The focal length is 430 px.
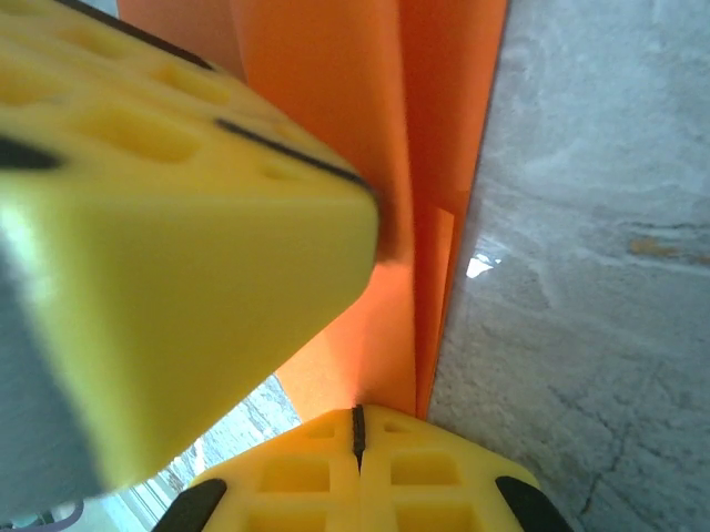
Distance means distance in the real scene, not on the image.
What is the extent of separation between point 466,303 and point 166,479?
20.8 cm

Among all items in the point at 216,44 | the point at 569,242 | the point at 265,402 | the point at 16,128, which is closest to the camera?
the point at 16,128

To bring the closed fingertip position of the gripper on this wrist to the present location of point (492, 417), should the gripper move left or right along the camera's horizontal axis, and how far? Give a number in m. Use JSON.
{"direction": "right", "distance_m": 0.022}

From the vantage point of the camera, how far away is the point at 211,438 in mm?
157

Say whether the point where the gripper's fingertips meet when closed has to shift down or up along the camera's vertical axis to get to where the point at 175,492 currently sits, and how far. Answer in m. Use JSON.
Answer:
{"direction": "down", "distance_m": 0.076}

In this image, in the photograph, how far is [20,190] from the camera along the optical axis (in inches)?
1.12

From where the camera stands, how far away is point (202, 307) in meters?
0.041

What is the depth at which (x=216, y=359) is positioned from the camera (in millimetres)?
45

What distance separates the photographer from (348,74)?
0.065m

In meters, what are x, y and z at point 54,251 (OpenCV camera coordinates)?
(-0.021, -0.001, 0.030)

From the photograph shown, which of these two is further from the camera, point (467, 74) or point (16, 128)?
point (467, 74)

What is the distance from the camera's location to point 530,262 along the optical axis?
6.0cm

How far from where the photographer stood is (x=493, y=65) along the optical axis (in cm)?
5.4

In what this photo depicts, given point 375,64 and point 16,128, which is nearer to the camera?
point 16,128

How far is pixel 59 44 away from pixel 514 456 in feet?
0.285

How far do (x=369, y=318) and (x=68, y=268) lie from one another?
0.055m

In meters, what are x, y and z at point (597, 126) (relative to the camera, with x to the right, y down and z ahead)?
(0.028, -0.016, 0.050)

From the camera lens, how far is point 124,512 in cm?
29.7

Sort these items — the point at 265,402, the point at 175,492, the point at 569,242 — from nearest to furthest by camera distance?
the point at 569,242
the point at 265,402
the point at 175,492

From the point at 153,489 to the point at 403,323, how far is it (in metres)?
0.233

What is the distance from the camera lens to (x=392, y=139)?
2.53 inches

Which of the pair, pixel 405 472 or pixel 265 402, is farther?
pixel 265 402

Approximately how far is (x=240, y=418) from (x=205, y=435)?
0.034 metres

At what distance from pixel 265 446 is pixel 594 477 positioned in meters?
0.052

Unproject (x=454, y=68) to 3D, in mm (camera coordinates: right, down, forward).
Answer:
(13, -26, 57)

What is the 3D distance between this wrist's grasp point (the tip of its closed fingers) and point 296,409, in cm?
2.1

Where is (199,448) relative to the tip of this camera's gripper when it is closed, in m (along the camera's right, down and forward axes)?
(-0.063, 0.036, 0.076)
